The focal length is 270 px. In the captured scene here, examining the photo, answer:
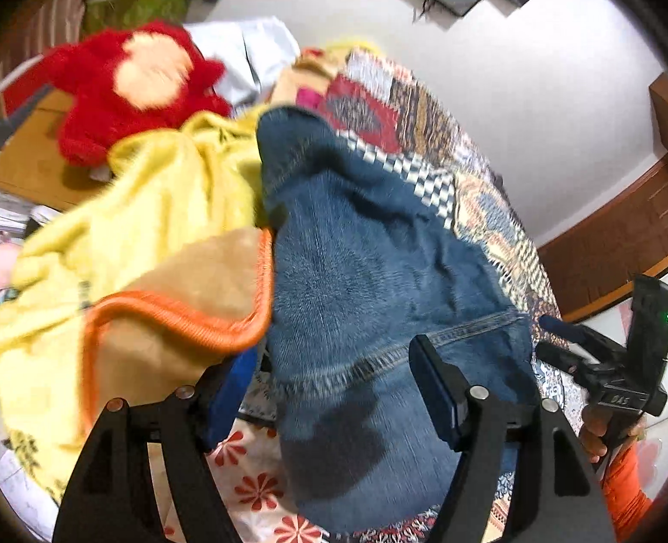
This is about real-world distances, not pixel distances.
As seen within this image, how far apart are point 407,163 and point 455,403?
0.353 meters

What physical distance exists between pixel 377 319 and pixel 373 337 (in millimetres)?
13

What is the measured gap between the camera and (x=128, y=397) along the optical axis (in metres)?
0.087

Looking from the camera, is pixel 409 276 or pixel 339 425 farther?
pixel 409 276

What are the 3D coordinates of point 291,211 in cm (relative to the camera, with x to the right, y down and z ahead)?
(-2.7, -3.8, 16.4)

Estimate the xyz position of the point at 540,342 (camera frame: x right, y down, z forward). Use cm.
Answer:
(16.0, 5.5, 15.3)

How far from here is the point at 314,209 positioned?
0.547 feet

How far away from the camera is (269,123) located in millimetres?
181

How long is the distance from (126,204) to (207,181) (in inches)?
3.10

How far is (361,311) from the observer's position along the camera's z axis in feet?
0.526

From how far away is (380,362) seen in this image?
0.150m

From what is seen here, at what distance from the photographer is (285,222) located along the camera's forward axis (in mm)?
163

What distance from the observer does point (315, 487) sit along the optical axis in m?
0.115

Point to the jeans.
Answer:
(376, 274)

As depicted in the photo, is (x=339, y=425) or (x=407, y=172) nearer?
(x=339, y=425)

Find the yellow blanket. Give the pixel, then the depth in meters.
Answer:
(169,201), 0.151 meters

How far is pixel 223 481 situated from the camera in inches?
5.83

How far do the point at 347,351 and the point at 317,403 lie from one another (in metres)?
0.034

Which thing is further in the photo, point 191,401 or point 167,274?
point 167,274

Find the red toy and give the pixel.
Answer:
(131, 85)
